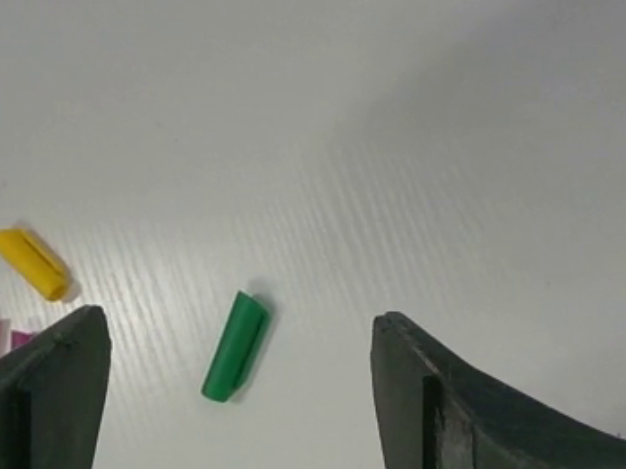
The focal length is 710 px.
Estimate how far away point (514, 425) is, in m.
0.085
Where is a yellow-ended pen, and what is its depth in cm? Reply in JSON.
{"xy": [16, 244], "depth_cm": 30.8}
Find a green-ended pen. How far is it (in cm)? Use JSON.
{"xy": [247, 323], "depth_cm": 26.6}
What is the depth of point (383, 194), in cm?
26.5
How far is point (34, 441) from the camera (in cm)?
9.5
